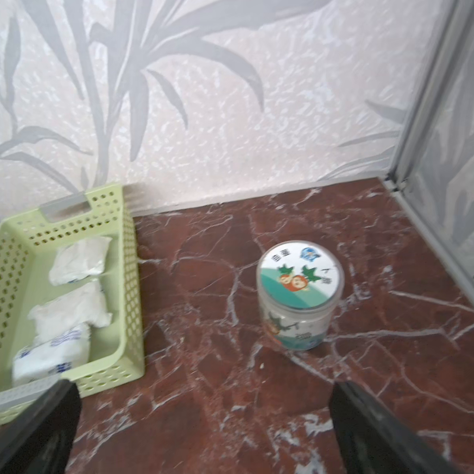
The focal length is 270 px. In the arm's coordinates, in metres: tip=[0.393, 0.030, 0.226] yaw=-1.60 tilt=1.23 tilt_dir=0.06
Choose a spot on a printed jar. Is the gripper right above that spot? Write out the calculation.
Printed jar: at (300, 273)
Spot straight below the gripper: (257, 464)
Offset right in the picture ~ 0.068 m
Offset up in the picture ~ 0.135 m
Picture right, in the arm's axes = (cos(yaw), sin(yaw)) = (cos(-1.60), sin(-1.60)) = (-0.029, -1.000)
Picture up, in the arm's axes = (-sin(yaw), cos(yaw)) = (1.000, -0.029)
Move = offset right * picture right + offset up * picture up = 0.068 * (-0.029, -1.000) + 0.135 * (1.000, -0.029) = (0.133, -0.072) m
New position = tip + move = (0.393, 0.030) + (0.133, -0.072) = (0.526, -0.042) m
Length of the move = sqrt(0.133**2 + (-0.072)**2) = 0.151 m
Lined up (within 0.02 m)? 0.151 >= 0.02, so no
